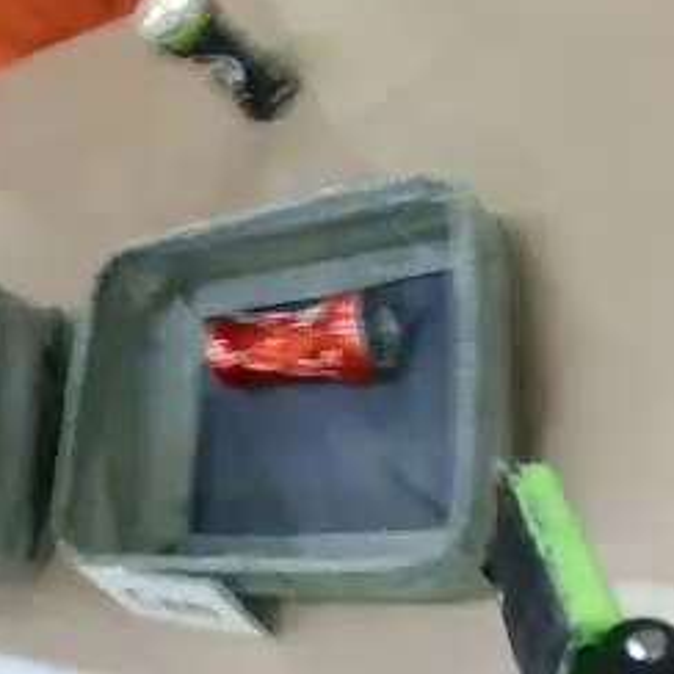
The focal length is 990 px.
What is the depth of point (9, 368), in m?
0.72
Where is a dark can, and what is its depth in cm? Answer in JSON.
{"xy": [183, 23], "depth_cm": 68.5}
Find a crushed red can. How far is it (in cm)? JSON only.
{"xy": [341, 335], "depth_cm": 58.1}
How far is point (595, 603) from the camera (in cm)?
10.2
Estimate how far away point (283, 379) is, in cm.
63.0
